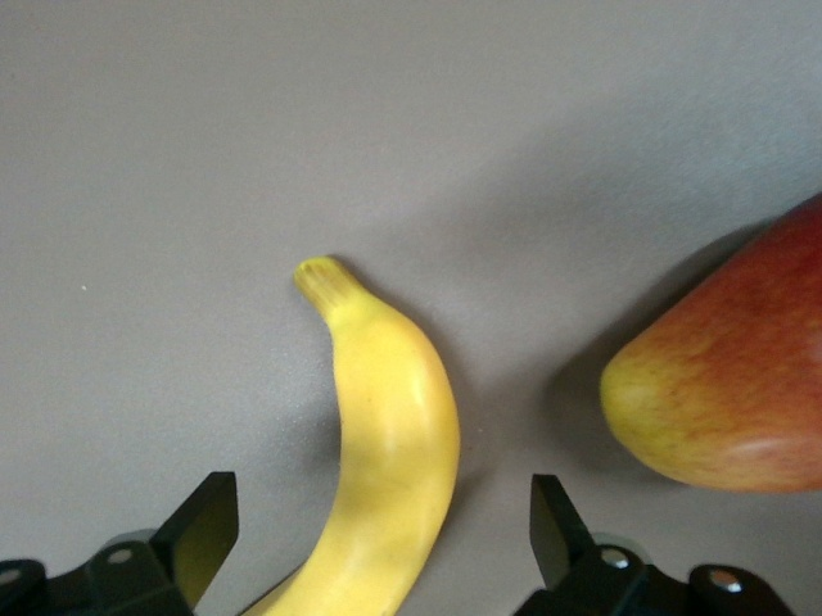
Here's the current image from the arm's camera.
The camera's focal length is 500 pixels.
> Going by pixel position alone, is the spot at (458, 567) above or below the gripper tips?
below
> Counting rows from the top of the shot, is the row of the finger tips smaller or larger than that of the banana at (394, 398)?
larger
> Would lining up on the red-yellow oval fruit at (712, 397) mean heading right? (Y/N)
Y
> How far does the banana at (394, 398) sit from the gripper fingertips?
3.7 centimetres
